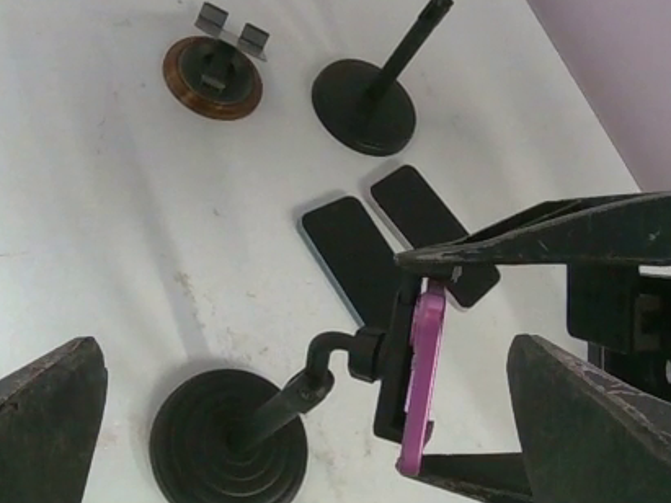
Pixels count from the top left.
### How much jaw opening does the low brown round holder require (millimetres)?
around 90 mm

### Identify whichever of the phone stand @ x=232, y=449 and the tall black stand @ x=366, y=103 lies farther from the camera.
the tall black stand

